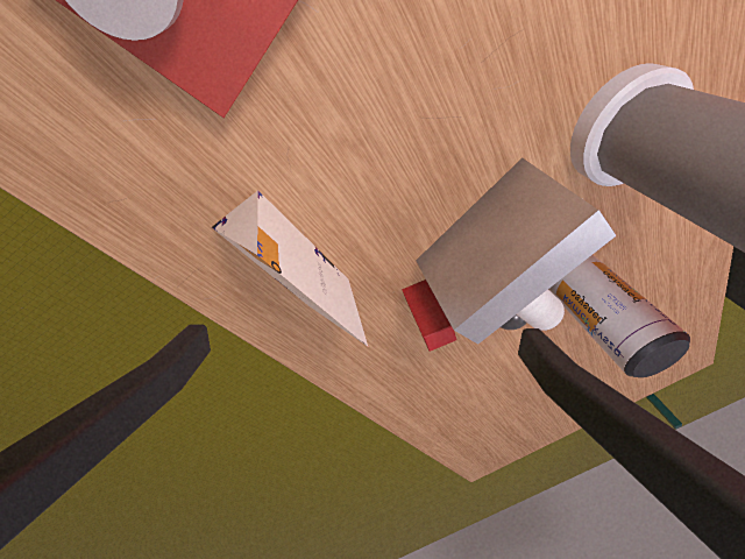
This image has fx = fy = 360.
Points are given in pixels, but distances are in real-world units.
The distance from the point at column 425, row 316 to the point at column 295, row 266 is 13.6cm.
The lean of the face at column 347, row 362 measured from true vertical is 90 degrees.
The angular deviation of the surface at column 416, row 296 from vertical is 0 degrees.
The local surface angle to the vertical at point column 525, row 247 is 0 degrees.
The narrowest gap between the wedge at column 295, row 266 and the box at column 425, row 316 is 5.7cm.
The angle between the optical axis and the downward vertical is 42 degrees.
